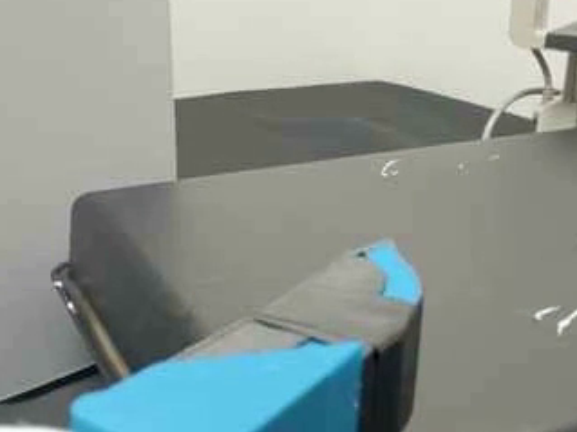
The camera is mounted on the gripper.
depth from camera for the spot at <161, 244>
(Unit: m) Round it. 0.35 m.
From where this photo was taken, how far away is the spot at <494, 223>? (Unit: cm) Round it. 38 cm.
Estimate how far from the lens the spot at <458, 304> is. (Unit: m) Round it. 0.30 m.
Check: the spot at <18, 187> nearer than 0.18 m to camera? No.
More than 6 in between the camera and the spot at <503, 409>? Yes.
